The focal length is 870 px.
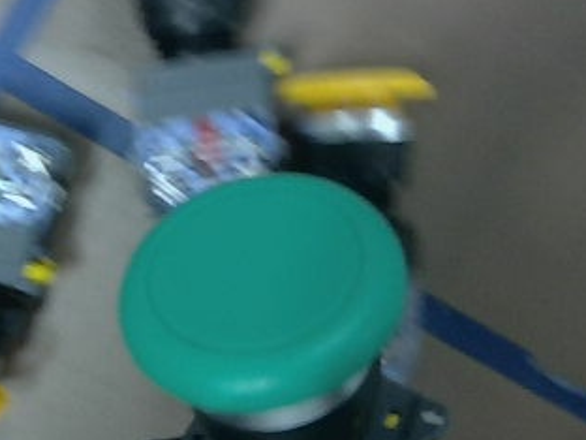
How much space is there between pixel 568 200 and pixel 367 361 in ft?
0.516

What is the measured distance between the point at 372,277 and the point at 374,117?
0.338ft

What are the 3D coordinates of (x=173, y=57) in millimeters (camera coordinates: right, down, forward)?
(-30, -41, 214)

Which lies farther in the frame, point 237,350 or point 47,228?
point 47,228

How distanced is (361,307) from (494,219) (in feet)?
0.486

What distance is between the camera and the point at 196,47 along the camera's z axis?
212 millimetres

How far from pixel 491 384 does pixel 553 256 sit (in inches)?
1.61

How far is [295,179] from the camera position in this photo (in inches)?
5.05

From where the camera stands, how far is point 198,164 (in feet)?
0.704

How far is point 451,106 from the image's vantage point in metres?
0.247

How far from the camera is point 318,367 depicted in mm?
110

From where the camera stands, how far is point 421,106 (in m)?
0.246

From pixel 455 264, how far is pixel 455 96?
4.7cm

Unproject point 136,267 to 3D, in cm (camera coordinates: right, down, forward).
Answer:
(-2.2, 0.7, 12.2)

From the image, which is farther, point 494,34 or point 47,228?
point 494,34

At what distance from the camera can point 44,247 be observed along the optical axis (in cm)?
23.9

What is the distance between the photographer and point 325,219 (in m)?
0.122

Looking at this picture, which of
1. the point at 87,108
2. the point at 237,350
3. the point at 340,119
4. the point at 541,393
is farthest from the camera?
the point at 541,393

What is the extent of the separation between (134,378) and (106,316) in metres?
0.020

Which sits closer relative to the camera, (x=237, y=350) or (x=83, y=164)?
(x=237, y=350)

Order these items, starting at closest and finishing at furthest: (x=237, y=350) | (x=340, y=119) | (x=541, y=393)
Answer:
(x=237, y=350) < (x=340, y=119) < (x=541, y=393)

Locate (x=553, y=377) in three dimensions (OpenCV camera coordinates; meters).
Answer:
(0.075, 0.045, 0.261)

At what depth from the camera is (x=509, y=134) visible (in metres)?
0.250
